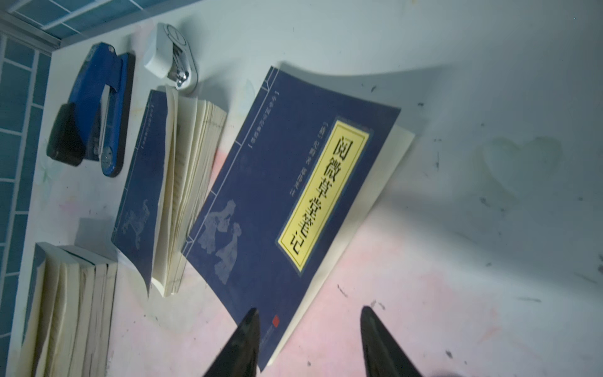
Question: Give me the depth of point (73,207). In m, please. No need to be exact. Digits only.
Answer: 0.34

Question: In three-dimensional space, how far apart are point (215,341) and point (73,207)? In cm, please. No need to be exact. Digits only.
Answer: 34

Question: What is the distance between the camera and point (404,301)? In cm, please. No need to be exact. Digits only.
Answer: 14

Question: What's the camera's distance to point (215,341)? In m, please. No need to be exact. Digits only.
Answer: 0.20

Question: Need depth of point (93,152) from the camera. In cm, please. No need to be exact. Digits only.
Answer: 27

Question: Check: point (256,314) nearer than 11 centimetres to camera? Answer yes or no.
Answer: yes

